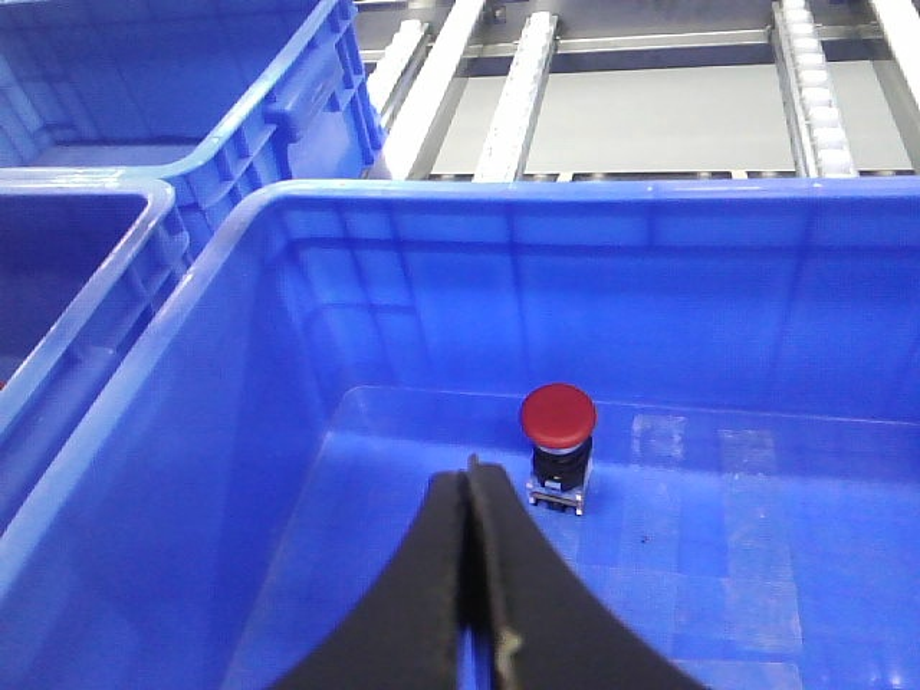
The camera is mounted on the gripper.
Left of the end effector or right of it, where's the red button at column 557, row 413? Reply in plain English.
The red button at column 557, row 413 lies to the gripper's right.

If the end effector travels 51 centimeters straight along where it's pointed, does it stop short of the red button at column 557, row 413? Return a boolean.
False

Is the tool tip left of the blue crate at column 360, row 334? Return a boolean.
False

